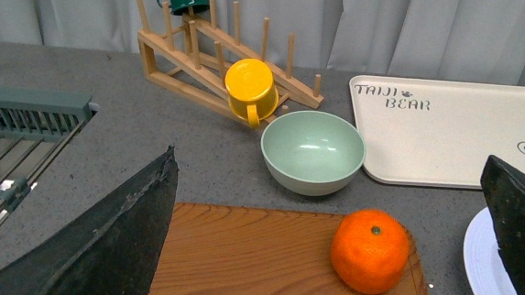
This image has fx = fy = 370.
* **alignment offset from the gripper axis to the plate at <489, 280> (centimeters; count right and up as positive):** (+18.7, -27.2)
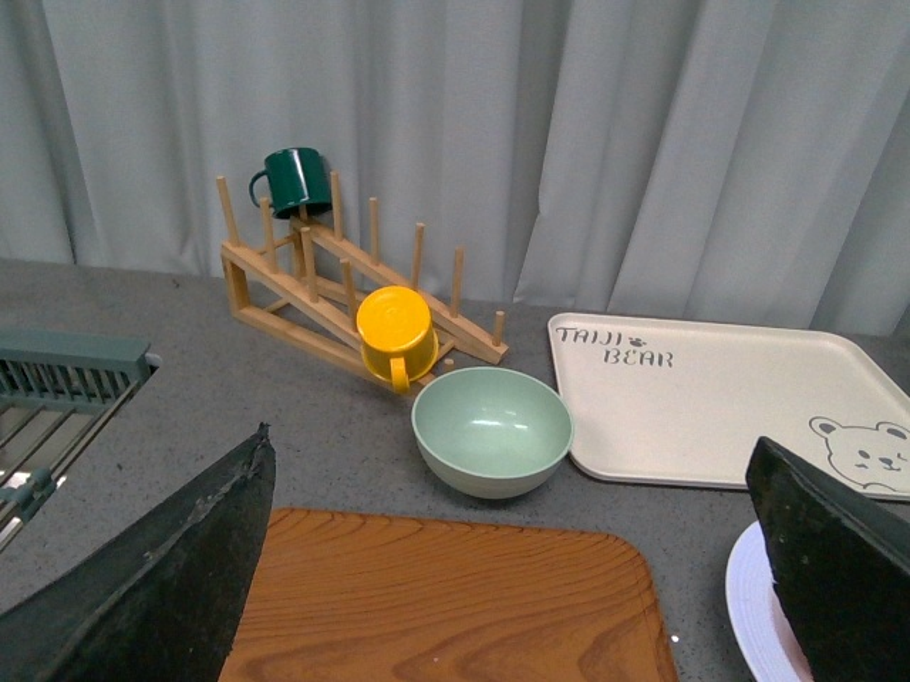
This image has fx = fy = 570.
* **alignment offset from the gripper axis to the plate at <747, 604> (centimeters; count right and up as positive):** (+18.6, -26.9)
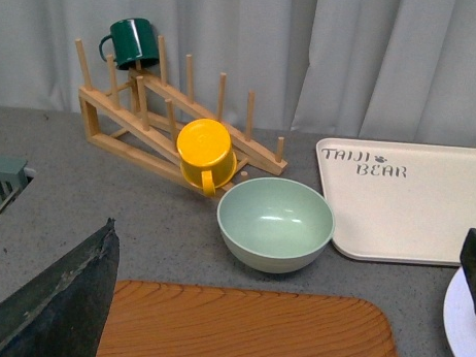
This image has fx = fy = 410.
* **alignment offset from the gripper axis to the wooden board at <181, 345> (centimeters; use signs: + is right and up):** (-7.2, -26.9)
